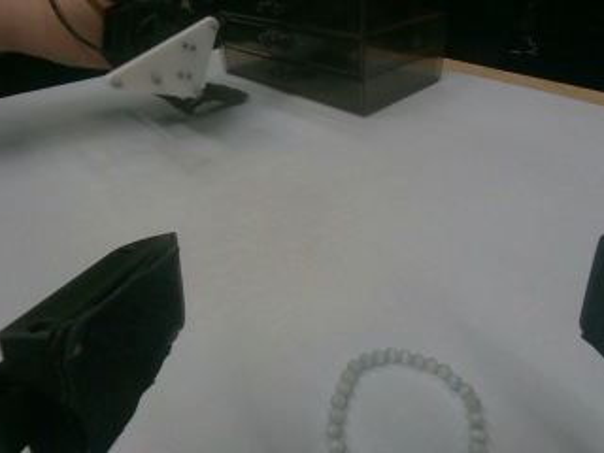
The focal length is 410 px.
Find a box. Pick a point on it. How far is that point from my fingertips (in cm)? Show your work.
Where the fingertips would meet: pixel (371, 257), depth ≈ 11.2 cm
Box: pixel (350, 53), depth ≈ 36.2 cm
Ahead = object depth - fingertip depth = 36.2 - 11.2 = 25.0 cm
Right of the fingertips ≈ 0.2 cm
Down from the fingertips ≈ -16.2 cm
Distance = √(ahead² + right² + down²) = √(25.0² + 0.2² + (-16.2)²) = 29.8 cm
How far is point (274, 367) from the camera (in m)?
0.179
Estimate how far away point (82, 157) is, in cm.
34.5
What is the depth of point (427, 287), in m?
0.212
